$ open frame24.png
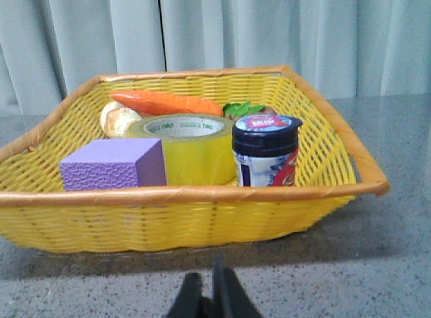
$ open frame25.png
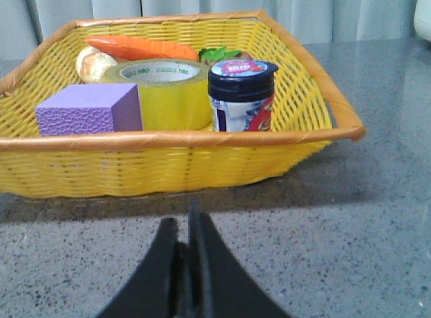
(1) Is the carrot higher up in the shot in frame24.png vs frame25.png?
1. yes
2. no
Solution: 2.
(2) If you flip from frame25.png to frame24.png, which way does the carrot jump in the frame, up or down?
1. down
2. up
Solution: 1.
